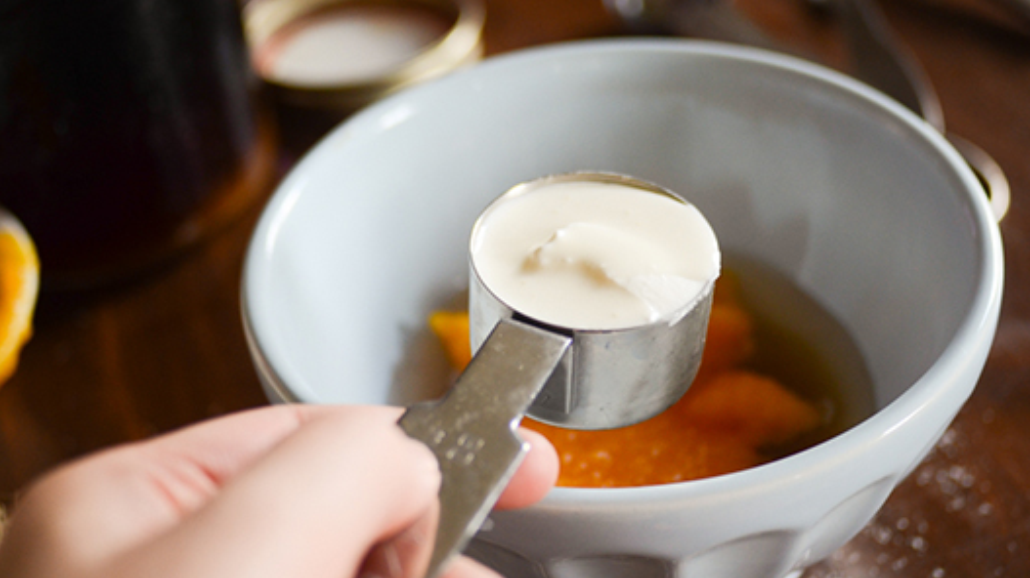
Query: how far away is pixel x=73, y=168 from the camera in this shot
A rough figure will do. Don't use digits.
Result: fifteen inches
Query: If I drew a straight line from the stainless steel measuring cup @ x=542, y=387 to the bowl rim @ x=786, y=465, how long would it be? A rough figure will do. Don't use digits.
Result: two inches
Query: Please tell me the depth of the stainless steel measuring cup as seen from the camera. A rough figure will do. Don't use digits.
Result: eleven inches
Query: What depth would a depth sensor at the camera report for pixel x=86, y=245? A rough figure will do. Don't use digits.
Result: sixteen inches
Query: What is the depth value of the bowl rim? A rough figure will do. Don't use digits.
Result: eleven inches
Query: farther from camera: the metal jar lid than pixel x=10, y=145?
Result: yes
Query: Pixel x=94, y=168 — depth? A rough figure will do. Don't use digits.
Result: fifteen inches
